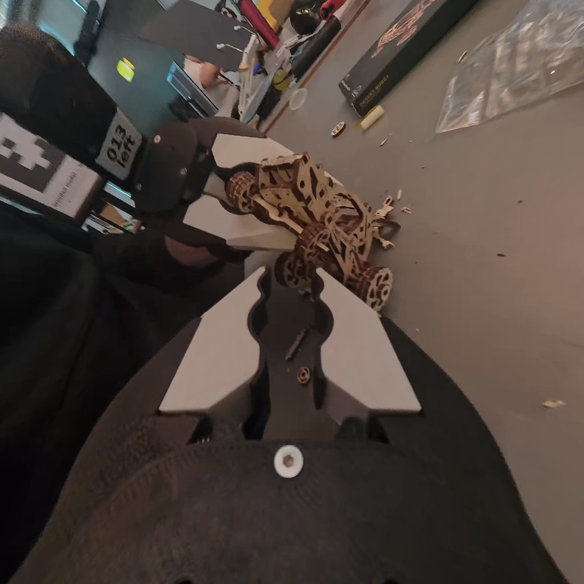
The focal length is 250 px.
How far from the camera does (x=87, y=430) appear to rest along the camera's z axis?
0.539 feet

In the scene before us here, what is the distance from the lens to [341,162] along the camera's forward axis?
0.984 feet

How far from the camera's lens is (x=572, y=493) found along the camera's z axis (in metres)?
0.088

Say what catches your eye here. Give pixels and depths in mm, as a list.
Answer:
- black box (395, 53): 267 mm
- buggy (300, 189): 125 mm

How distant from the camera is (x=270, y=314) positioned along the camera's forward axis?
0.269 metres

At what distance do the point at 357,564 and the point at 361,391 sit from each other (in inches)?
1.34

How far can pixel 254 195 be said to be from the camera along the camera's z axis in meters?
0.147

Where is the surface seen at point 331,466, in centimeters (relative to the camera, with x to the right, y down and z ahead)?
(0.8, 3.5, 4.9)

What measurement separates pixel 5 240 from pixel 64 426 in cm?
15.0

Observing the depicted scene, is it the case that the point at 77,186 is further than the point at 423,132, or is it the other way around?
the point at 77,186

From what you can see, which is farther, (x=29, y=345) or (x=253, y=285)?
(x=29, y=345)

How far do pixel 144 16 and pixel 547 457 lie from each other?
4.014 metres

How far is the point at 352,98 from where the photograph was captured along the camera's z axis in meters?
0.299

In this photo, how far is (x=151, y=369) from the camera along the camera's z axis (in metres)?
0.073

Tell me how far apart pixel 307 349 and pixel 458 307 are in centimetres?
11.3

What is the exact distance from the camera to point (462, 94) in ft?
0.654

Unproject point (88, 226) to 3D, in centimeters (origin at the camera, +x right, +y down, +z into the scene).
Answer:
(-177.8, -57.5, 213.9)

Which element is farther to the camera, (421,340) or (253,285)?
(421,340)
